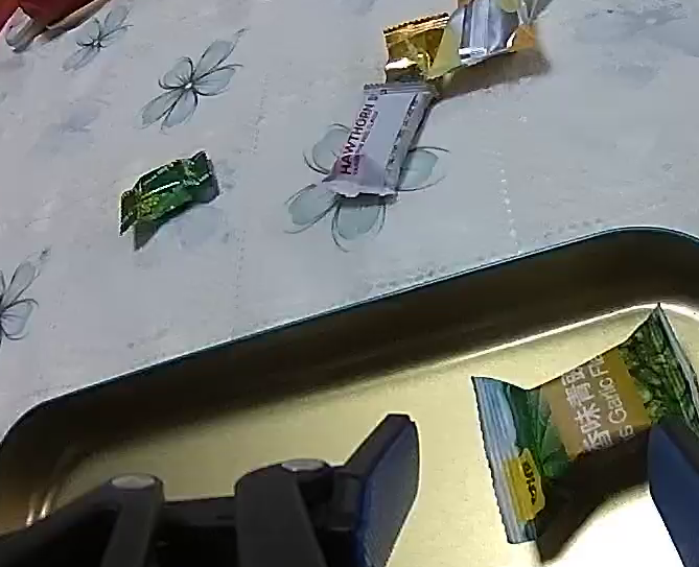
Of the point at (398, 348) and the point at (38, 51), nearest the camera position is the point at (398, 348).
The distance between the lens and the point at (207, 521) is 9.3 centimeters.
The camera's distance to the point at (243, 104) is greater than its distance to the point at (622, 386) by 23.1 centimeters.
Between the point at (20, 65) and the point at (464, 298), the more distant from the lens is the point at (20, 65).
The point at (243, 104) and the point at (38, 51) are 34.9 centimeters apart.
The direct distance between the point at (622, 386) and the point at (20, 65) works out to 65.4 centimeters.
